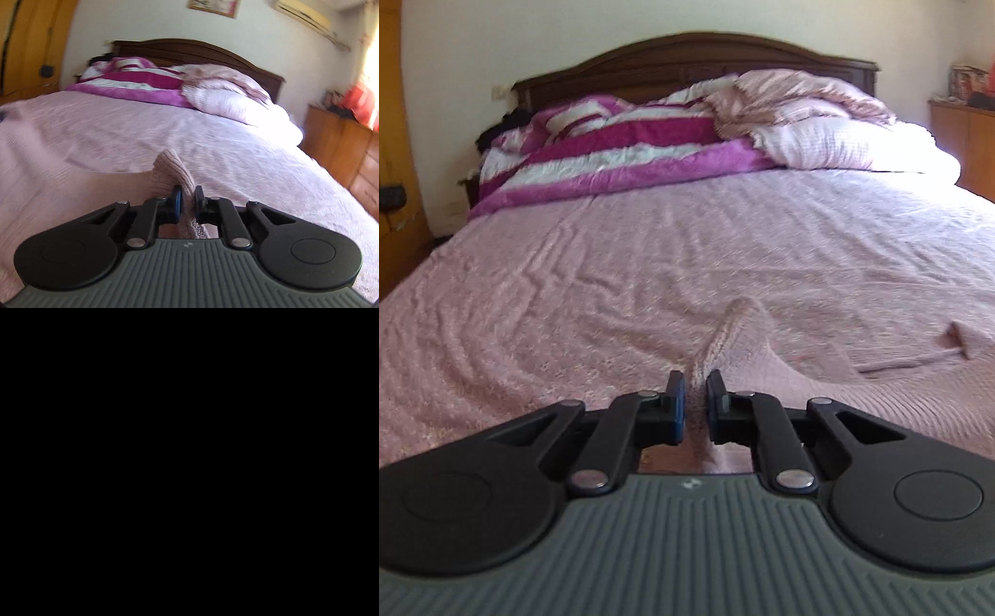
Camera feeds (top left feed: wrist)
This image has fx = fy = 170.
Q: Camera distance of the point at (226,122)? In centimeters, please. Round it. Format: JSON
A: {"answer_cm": 102}
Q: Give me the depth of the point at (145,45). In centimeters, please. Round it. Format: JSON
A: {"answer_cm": 179}
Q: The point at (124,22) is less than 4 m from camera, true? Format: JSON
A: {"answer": true}
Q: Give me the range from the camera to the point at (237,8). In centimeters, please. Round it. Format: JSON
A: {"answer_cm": 158}
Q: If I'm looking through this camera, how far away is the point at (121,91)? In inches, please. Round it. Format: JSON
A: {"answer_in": 43}
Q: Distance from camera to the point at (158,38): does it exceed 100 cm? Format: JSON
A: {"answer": true}
